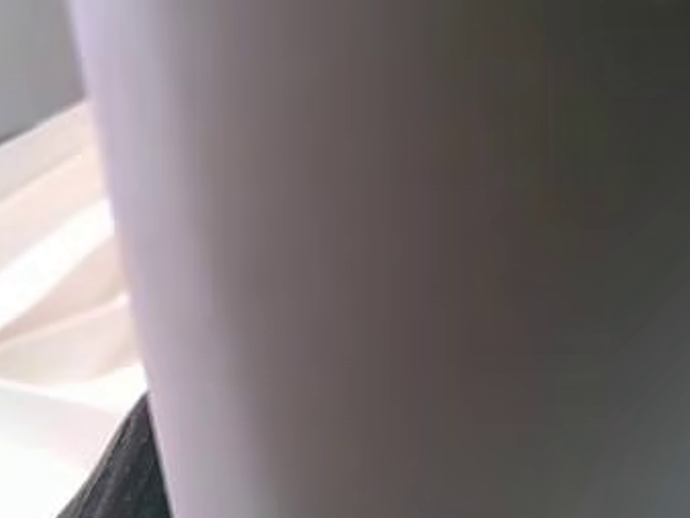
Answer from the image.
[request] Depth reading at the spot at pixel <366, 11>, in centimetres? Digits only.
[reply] 4.5
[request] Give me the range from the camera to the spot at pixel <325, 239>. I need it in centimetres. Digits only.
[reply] 5.1
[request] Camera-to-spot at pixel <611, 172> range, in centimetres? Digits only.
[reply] 4.7
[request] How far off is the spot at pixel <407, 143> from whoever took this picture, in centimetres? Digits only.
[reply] 4.8
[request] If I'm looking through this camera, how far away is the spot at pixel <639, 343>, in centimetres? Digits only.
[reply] 5.1
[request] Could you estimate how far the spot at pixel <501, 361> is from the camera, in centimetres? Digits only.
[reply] 5.2
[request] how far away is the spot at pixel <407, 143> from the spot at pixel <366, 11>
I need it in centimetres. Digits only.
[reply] 0.8
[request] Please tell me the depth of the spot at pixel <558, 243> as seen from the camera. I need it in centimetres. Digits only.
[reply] 4.9
